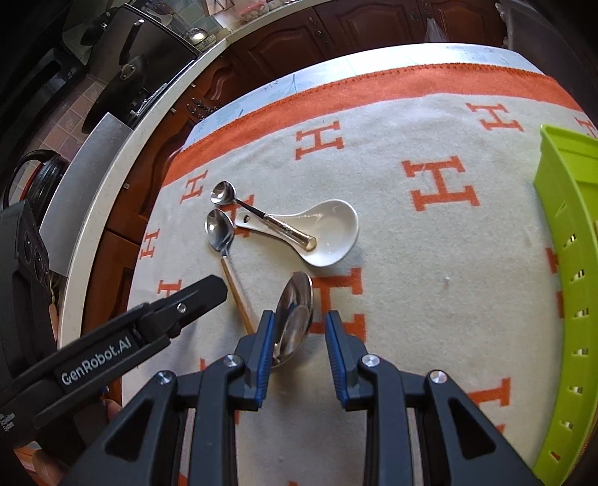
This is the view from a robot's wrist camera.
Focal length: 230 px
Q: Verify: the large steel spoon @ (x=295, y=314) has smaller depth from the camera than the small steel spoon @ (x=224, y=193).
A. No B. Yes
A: B. Yes
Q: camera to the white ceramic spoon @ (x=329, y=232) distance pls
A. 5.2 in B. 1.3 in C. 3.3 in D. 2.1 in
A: A. 5.2 in
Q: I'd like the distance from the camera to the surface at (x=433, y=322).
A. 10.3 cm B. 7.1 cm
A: A. 10.3 cm
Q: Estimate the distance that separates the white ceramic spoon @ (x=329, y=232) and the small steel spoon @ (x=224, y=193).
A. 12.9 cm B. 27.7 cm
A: A. 12.9 cm
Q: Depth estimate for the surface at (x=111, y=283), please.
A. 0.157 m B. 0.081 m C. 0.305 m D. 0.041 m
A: C. 0.305 m
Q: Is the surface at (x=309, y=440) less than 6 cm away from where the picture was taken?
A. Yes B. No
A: B. No
